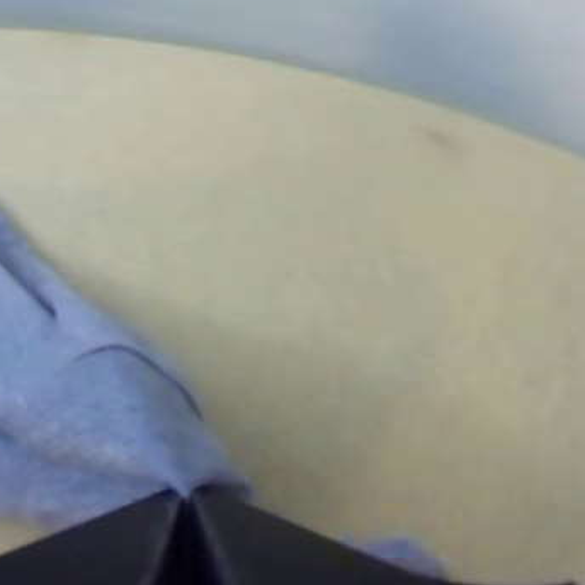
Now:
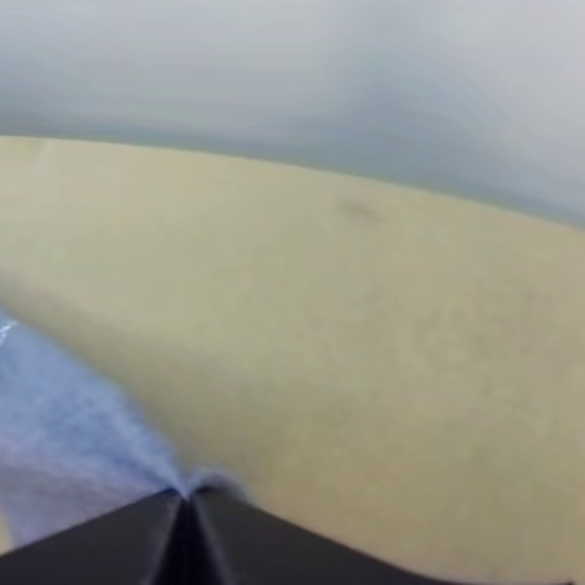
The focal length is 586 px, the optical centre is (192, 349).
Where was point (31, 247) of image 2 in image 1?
[73, 146]
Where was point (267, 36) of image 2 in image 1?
out of view
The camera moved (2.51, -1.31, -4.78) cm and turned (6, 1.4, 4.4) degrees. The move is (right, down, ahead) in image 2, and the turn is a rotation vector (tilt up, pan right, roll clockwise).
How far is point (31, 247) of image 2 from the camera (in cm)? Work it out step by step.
Same point in image 1: (73, 146)
Lens distortion: too large to triangulate
Depth by eye ≈ 43.9 cm
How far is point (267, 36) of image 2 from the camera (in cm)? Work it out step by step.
Same point in image 1: out of view, so can't triangulate
Depth by eye ≈ 49.0 cm
